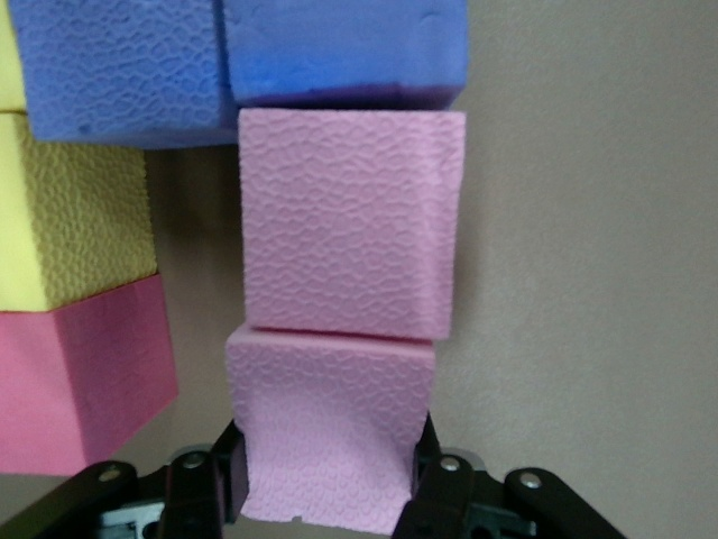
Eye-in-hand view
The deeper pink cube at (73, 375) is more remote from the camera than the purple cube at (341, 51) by 3.5 centimeters.
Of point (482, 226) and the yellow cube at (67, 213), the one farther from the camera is point (482, 226).
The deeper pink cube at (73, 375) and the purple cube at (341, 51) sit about 13.2 centimeters from each other.
